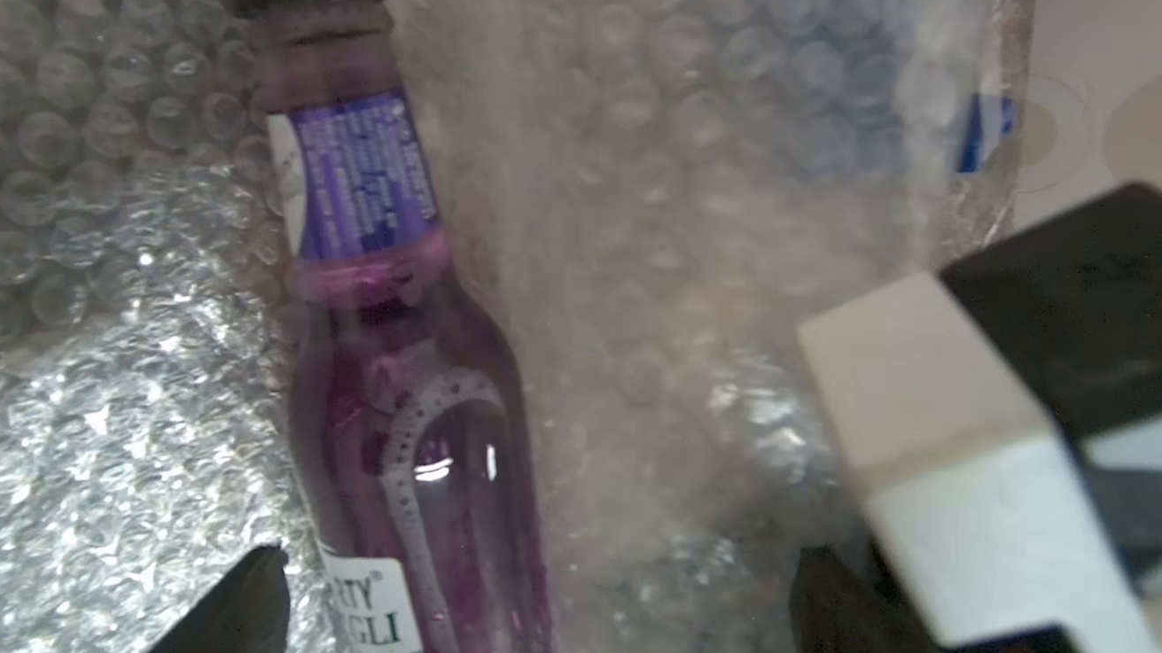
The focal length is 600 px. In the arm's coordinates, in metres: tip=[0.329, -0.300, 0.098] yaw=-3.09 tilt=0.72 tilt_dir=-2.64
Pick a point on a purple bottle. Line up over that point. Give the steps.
Purple bottle: at (406, 390)
Where the gripper would land: (447, 496)
Error right in the picture ≈ -0.005 m
Error up in the picture ≈ 0.021 m
Picture right, in the arm's axes = (cos(yaw), sin(yaw)) = (cos(-3.09), sin(-3.09)) = (-0.999, -0.052)
Picture up, in the arm's axes = (-sin(yaw), cos(yaw)) = (0.052, -0.999)
Move = error right * picture right + error up * picture up = -0.005 * (-0.999, -0.052) + 0.021 * (0.052, -0.999) = (0.006, -0.021) m
New position = tip + move = (0.329, -0.300) + (0.006, -0.021) = (0.335, -0.321) m
Length of the move = sqrt(0.006^2 + (-0.021)^2) = 0.022 m
Lined up already (within 0.02 m)? 0.022 >= 0.02, so no
